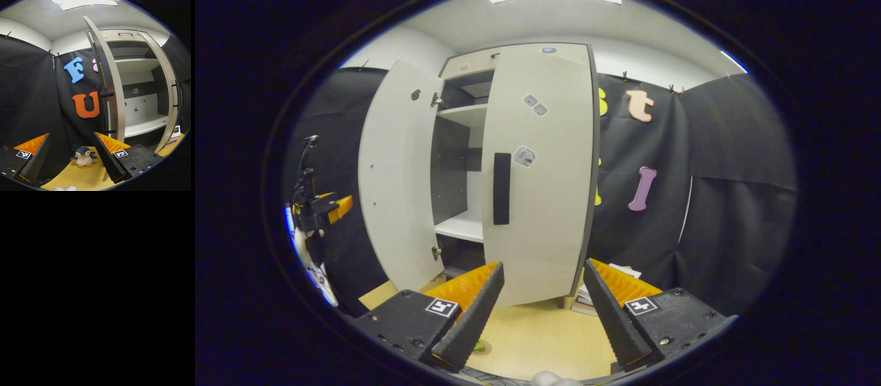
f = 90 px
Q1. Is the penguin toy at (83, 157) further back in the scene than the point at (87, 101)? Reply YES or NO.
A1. NO.

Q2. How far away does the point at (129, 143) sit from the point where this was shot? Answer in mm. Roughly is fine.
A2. 529

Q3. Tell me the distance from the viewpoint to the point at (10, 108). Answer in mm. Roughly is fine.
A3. 360

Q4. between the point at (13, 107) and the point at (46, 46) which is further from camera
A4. point at (46, 46)

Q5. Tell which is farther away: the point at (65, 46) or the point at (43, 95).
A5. point at (65, 46)

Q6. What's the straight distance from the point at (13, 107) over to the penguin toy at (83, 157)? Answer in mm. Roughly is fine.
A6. 684

